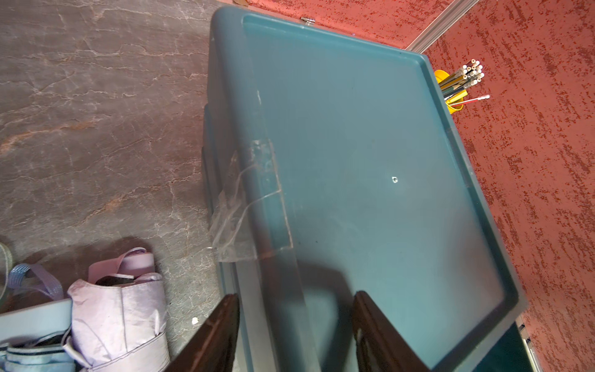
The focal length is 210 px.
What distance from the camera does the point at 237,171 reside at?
99 mm

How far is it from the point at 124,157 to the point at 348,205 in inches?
11.52

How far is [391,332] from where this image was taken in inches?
2.72

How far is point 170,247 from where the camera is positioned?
259mm

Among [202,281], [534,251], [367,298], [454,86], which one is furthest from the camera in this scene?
[534,251]

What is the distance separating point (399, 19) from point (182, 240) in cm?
73.0

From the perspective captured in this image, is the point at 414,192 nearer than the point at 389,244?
No

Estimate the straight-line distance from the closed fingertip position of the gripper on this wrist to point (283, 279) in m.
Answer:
0.023

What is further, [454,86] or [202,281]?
[454,86]

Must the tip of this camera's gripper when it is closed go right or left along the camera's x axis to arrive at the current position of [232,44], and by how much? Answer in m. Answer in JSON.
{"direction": "left", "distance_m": 0.032}

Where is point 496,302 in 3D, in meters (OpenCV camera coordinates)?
(0.140, 0.077, 0.145)

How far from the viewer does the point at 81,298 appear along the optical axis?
17.4 cm

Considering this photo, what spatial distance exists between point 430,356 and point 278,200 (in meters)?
0.110

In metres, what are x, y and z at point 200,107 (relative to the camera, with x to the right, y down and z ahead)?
(-0.147, -0.111, 0.325)

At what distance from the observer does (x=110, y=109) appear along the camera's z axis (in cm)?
27.3

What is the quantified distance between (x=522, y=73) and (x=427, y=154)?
0.581 meters

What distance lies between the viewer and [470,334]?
0.406 ft

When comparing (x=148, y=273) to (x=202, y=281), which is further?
(x=202, y=281)

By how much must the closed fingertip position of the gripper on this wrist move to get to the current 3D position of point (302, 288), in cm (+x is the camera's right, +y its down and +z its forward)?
(0.3, -1.0, -0.9)

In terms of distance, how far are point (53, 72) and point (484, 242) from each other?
1.593ft

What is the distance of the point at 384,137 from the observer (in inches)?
5.53

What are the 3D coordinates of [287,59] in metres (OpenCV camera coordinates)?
(-0.005, -0.068, 0.121)

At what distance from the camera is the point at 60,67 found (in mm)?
263

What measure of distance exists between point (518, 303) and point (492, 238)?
0.139ft

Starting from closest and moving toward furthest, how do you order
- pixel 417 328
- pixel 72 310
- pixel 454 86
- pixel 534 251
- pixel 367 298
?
pixel 367 298 → pixel 417 328 → pixel 72 310 → pixel 454 86 → pixel 534 251

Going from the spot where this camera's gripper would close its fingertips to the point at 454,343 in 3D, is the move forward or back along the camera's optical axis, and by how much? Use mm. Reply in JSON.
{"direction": "forward", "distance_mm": 22}

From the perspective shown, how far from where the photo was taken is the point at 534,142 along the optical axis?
477 mm
